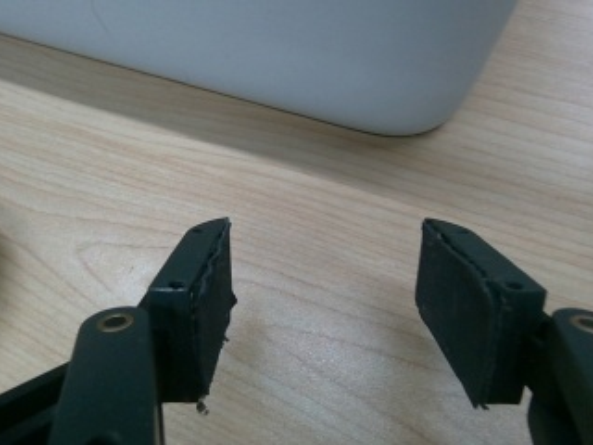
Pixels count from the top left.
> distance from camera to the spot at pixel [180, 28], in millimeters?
Approximately 136 mm.
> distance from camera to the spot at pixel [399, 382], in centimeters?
Approximately 11.0 cm.
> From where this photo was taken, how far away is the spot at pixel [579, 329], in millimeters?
Approximately 64 mm.
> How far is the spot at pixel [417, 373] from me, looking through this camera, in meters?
Approximately 0.111 m.
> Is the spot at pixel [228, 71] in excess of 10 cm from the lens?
Yes.
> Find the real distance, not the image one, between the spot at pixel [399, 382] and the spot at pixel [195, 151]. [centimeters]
Approximately 10.6 cm.
